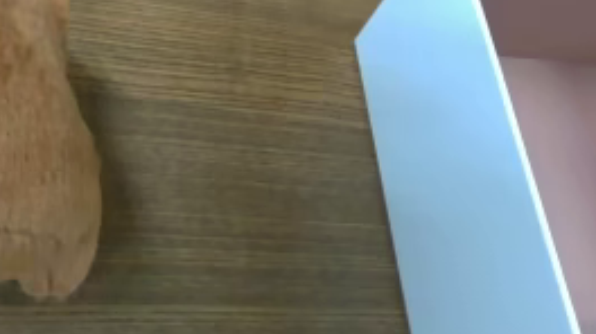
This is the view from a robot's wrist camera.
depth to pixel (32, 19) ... 0.207m
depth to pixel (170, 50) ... 0.306m
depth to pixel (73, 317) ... 0.251m
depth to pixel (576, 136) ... 0.363m
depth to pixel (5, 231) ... 0.191m
